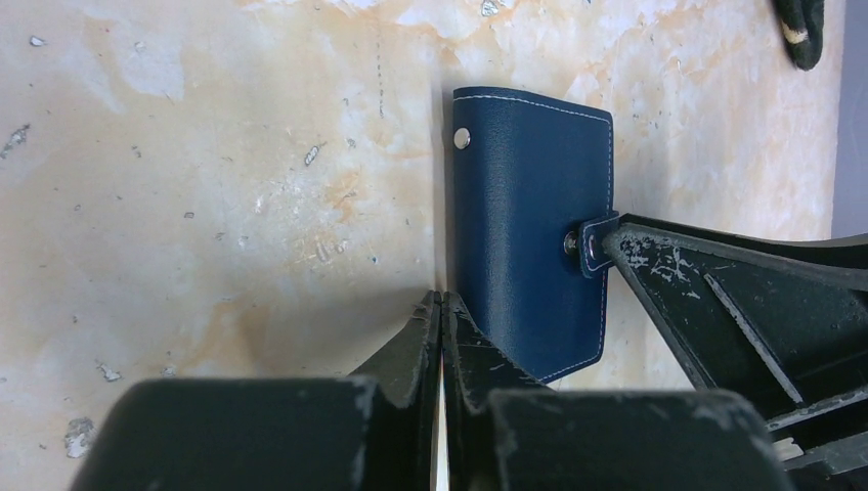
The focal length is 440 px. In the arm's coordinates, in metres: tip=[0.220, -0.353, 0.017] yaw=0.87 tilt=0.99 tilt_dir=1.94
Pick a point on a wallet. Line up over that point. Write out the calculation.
Wallet: at (531, 164)
Spot straight below the gripper: (431, 300)
Offset right in the picture ≈ 0.029 m
Offset up in the picture ≈ 0.047 m
Picture right, in the arm's axes = (cos(yaw), sin(yaw)) = (cos(0.87), sin(0.87)) = (0.645, 0.764)
Picture up, in the arm's axes = (-sin(yaw), cos(yaw)) = (-0.764, 0.645)
Move = offset right × picture right + offset up × picture up = 0.029 × (0.645, 0.764) + 0.047 × (-0.764, 0.645) = (-0.017, 0.052) m
Goal = tip + move = (0.220, -0.353) + (-0.017, 0.052) = (0.203, -0.301) m
Length of the move = √((-0.017)² + 0.052²) = 0.055 m
Already lined up (within 0.02 m)? 0.055 ≥ 0.02, so no
